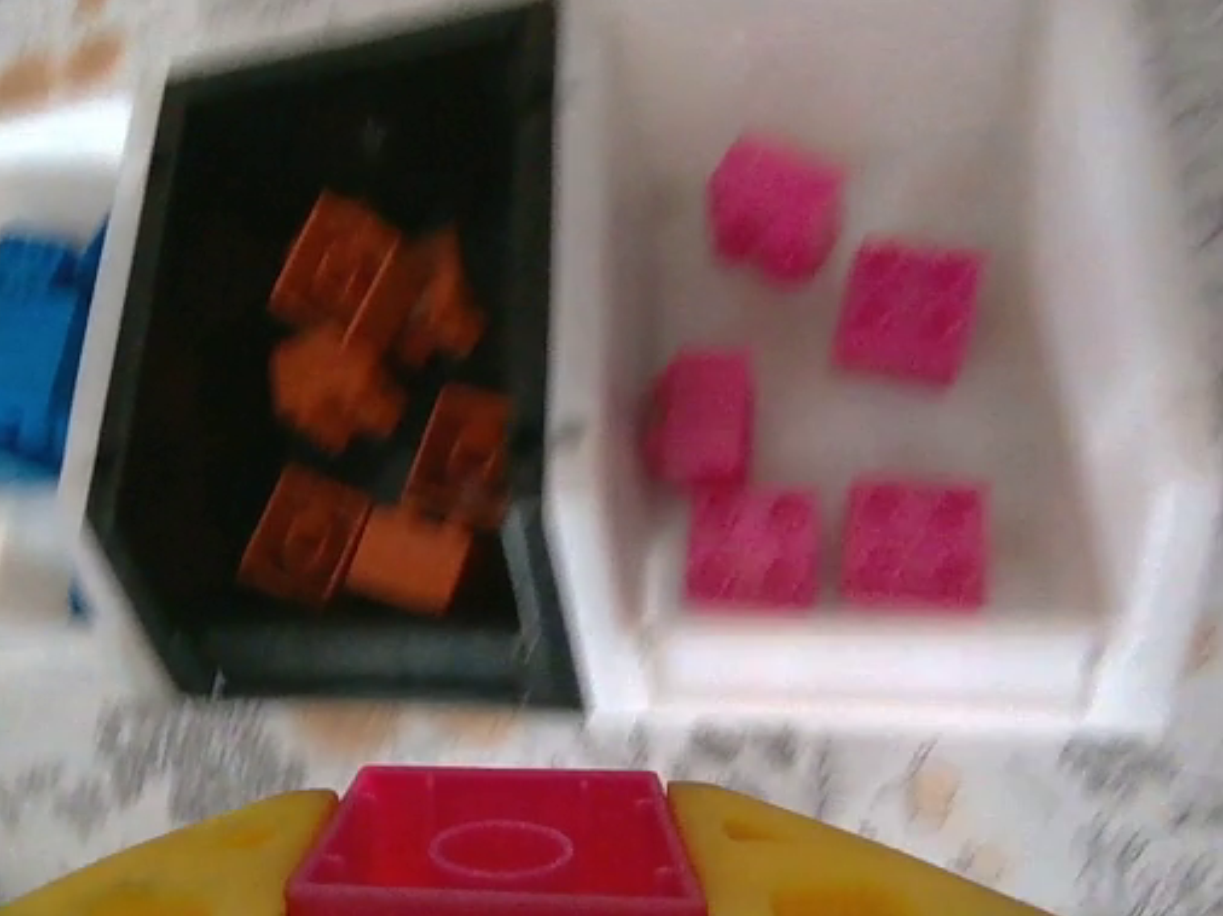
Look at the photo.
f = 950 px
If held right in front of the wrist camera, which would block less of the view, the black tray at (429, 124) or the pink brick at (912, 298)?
The pink brick

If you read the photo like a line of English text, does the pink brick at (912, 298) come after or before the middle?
After

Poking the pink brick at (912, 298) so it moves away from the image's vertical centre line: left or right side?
Left

